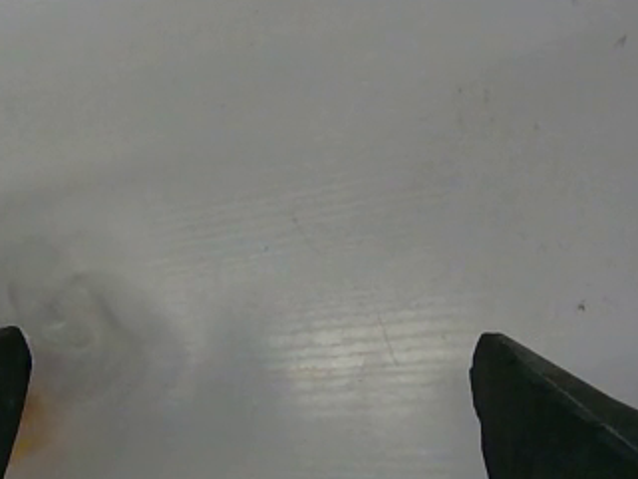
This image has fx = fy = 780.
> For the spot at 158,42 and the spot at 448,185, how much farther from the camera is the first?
Around 5.8 cm.
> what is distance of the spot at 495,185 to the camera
Around 29.7 cm.
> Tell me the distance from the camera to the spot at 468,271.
Around 29.6 cm.
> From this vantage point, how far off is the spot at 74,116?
Around 37.3 cm.
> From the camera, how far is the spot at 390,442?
Around 29.7 cm.
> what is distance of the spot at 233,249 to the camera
Around 33.2 cm.
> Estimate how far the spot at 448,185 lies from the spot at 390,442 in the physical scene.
Around 10.0 cm.
